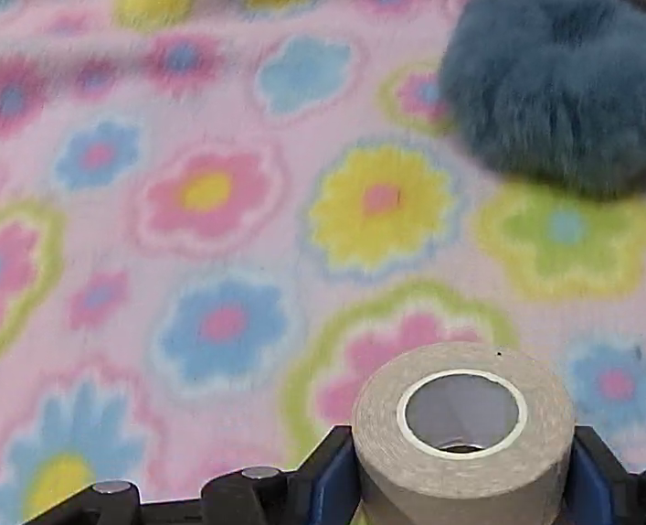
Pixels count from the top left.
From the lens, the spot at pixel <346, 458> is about 0.13 m away.
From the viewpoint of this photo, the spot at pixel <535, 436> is 0.12 m away.
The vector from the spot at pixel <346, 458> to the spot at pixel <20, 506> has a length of 0.12 m.
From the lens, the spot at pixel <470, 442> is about 0.14 m away.
